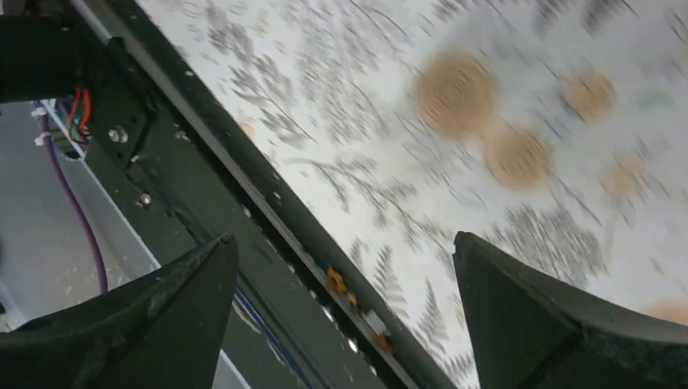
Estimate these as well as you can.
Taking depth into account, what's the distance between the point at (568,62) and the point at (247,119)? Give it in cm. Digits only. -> 18.6
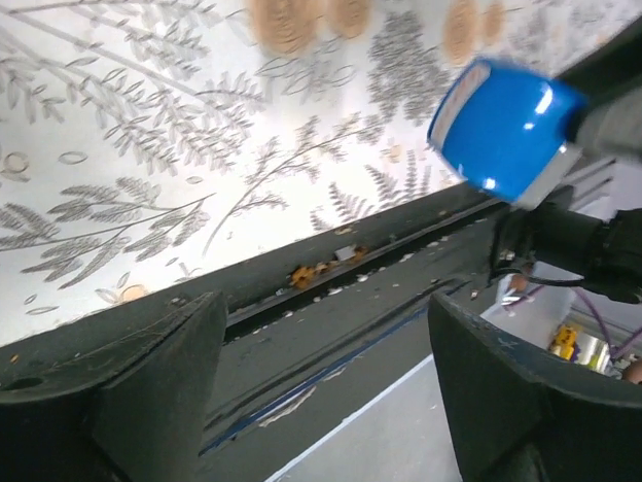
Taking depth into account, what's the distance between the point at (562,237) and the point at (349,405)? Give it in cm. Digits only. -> 28.8
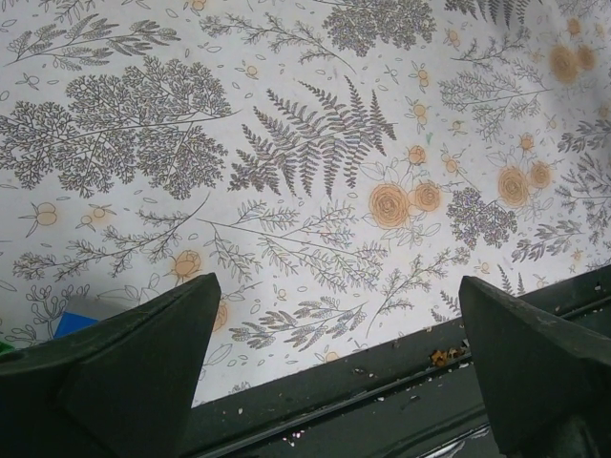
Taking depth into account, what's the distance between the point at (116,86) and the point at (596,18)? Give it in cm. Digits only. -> 53.9
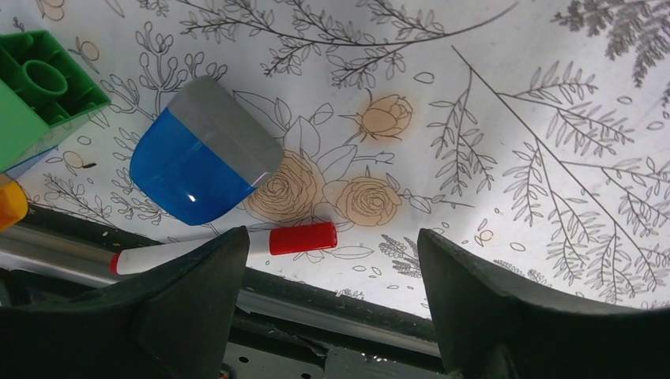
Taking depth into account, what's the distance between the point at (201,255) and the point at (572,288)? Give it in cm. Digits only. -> 17.3
